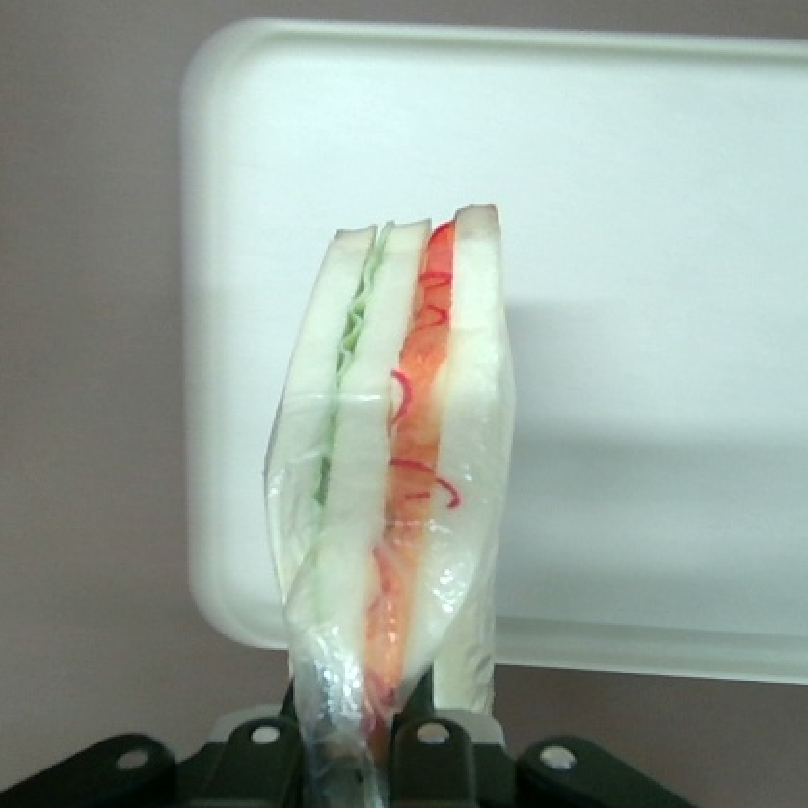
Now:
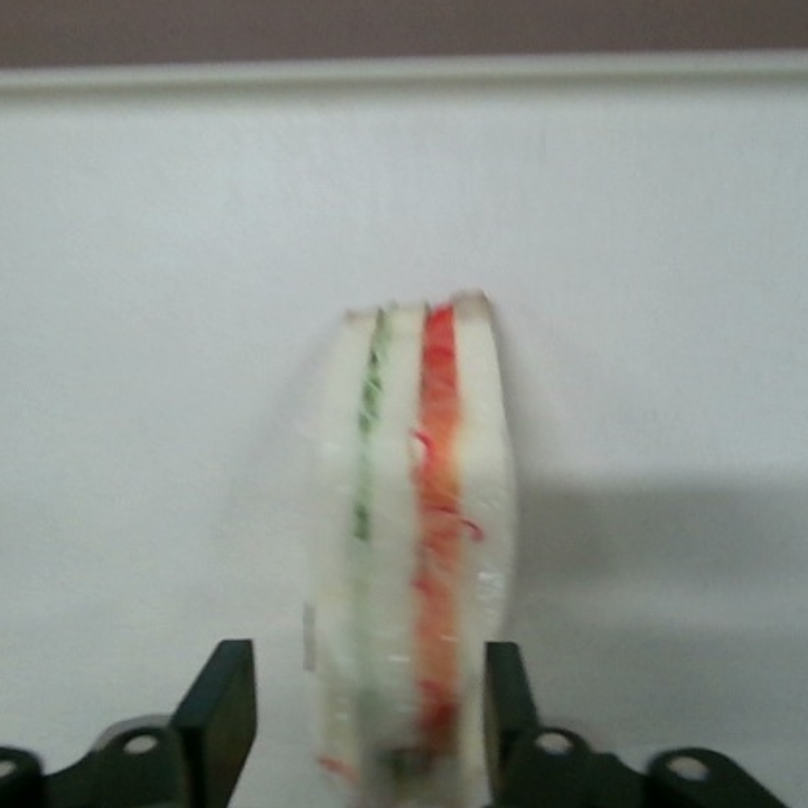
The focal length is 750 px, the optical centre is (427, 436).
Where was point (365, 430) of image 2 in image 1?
moved
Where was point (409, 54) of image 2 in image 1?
[687, 31]
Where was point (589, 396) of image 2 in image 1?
[793, 313]
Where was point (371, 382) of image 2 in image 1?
moved
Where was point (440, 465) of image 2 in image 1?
moved
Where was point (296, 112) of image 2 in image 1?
[591, 72]
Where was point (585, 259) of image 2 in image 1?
[804, 206]
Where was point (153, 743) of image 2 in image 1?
on the gripper
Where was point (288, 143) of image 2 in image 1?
[582, 97]
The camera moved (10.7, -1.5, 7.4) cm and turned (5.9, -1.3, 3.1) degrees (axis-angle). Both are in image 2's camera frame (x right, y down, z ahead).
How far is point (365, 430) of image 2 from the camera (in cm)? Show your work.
Match in image 1: it moved, so can't triangulate
Depth by eye ≈ 19.4 cm
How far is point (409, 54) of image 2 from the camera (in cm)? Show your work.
Match in image 1: (687, 31)
Lens distortion: small
Corrected for the turn = (687, 31) rotated by (-5.9, 1.3, -3.1) degrees = (674, 110)
Shift in x = 674 - 409 = 265 px
Pixels from centre = 674 - 427 = 247 px
Depth = (focal length × move right - pixels from centre × move ahead) / shift = (750 × 10.7 - 247 × 7.4) / 265 = (8025 - 1827.8) / 265 = 6197.2 / 265 = 23.4 cm
